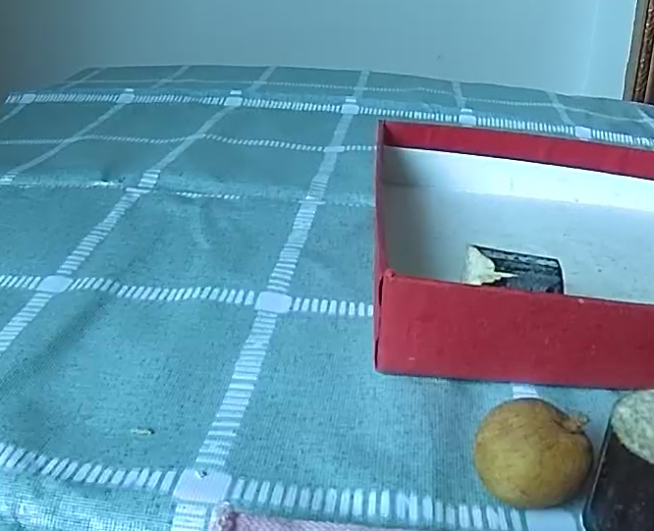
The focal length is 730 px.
How far away does pixel column 559, row 424 sit from the point where this was shot? Use metres. around 0.173 meters
Depth-wise, pixel column 581, row 485 or pixel column 93, row 404: which comes first? pixel column 581, row 485
What's the distance from my viewpoint to pixel column 343, row 528? Use metres. around 0.154 meters
Checking: how far is pixel column 27, row 428 from my camera right now? Use metres. around 0.198 meters
As seen in the photo, which lies farther from the camera: pixel column 170, row 271 or pixel column 588, row 453? pixel column 170, row 271
Based on this photo, what's the distance between pixel column 581, row 485 and pixel column 588, row 453? Use metres. around 0.010 meters
